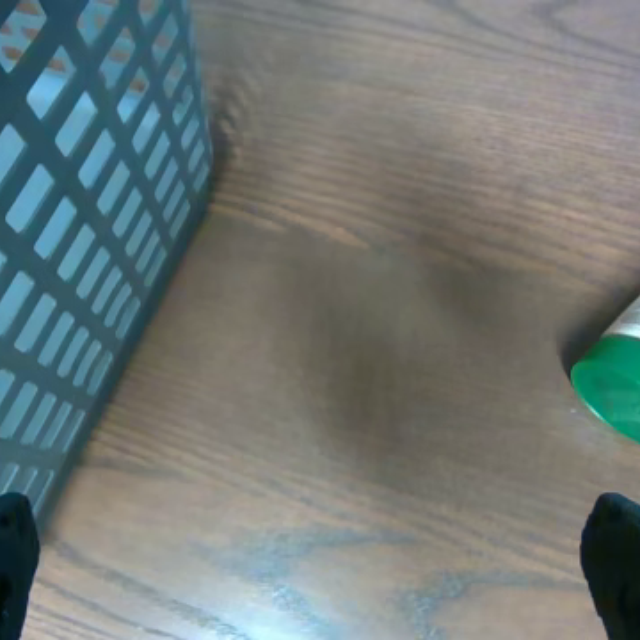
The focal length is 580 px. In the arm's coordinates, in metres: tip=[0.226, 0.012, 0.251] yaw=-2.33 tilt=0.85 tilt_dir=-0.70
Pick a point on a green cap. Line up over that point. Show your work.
Green cap: at (633, 384)
Where the gripper would land: (327, 548)
Error right in the image ≈ 0.162 m
Error up in the image ≈ 0.081 m
Image right, in the arm's axes = (cos(yaw), sin(yaw)) = (cos(-2.33), sin(-2.33)) = (-0.688, -0.725)
Image up, in the arm's axes = (-sin(yaw), cos(yaw)) = (0.725, -0.688)
Move = error right · image right + error up · image up = 0.162 · (-0.688, -0.725) + 0.081 · (0.725, -0.688) = (-0.053, -0.173) m
New position = tip + move = (0.226, 0.012) + (-0.053, -0.173) = (0.173, -0.161) m
Length of the move = √((-0.053)² + (-0.173)²) = 0.181 m
Already lined up (within 0.02 m)? 0.181 ≥ 0.02, so no
